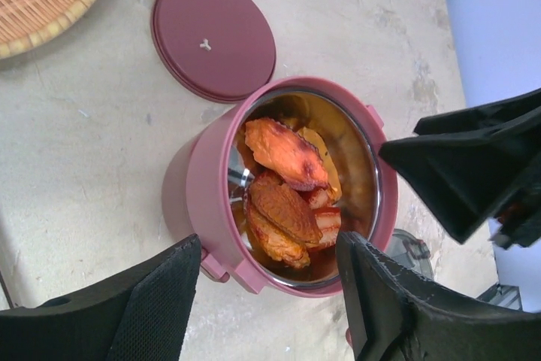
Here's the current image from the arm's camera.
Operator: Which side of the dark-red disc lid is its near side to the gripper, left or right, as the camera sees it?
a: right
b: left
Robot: a
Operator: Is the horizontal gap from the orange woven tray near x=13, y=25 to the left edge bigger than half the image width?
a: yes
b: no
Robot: b
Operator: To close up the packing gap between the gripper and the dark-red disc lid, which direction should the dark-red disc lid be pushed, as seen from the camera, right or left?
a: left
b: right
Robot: b
